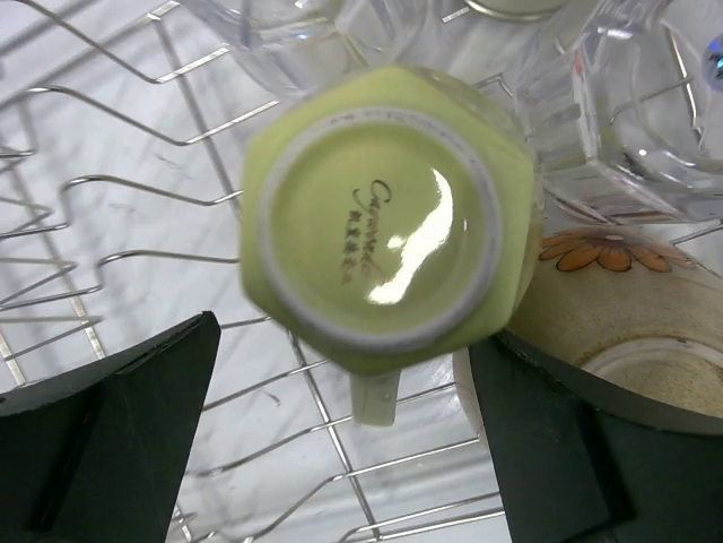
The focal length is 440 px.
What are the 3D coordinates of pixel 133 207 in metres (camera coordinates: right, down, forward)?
(-0.127, -0.038, 0.247)

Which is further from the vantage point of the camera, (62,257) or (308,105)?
(62,257)

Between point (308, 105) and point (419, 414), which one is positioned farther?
point (419, 414)

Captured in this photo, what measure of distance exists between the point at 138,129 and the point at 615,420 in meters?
0.254

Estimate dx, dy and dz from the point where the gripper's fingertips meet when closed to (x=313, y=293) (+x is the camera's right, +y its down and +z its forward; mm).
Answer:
(-4, -14, -58)

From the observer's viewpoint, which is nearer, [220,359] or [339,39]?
[339,39]

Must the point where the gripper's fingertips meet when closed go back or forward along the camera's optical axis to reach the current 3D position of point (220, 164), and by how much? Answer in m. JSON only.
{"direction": "forward", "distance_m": 0.084}

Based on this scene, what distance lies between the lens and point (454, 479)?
0.801ft

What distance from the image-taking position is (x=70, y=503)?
7.5 cm

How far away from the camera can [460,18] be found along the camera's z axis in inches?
7.84

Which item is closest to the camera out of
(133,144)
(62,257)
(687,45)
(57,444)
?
(57,444)

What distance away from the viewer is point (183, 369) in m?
0.121

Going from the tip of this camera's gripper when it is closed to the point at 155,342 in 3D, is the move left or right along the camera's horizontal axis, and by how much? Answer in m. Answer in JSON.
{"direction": "left", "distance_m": 0.048}

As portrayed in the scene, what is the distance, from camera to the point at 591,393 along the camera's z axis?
8.4 cm

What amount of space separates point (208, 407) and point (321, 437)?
7.1 cm

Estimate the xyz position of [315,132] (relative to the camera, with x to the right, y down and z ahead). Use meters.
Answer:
(-0.009, -0.027, 0.085)

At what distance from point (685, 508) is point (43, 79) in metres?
0.317

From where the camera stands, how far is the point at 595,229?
0.567 feet

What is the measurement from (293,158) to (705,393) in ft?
0.440

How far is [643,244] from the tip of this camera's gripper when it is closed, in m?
0.112

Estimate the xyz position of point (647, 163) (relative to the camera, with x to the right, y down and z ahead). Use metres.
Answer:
(0.065, -0.025, 0.099)

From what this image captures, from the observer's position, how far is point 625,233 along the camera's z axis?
16.8 centimetres

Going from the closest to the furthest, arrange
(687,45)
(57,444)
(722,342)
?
(57,444) < (687,45) < (722,342)

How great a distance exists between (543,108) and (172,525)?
0.319 meters

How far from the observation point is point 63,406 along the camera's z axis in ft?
0.244

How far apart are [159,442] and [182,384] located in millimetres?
17

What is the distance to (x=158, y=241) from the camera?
24.8cm
